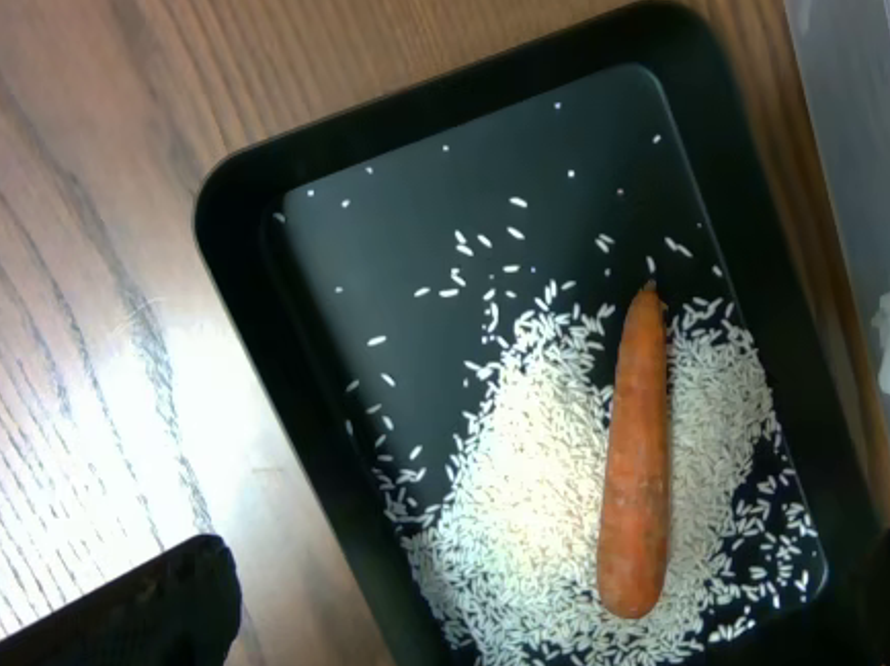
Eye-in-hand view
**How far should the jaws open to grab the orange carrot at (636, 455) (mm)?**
25mm

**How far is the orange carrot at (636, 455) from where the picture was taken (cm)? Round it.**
26cm

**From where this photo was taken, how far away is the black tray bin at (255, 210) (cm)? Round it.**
24cm

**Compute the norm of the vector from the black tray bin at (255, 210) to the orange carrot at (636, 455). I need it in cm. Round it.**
17cm

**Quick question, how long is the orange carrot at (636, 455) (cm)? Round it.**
13cm

